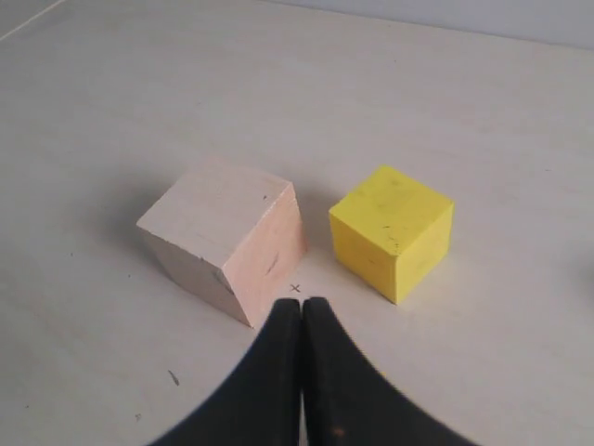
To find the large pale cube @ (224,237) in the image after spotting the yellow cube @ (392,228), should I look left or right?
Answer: left
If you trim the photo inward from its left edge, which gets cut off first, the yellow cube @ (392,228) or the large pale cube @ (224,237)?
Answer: the large pale cube
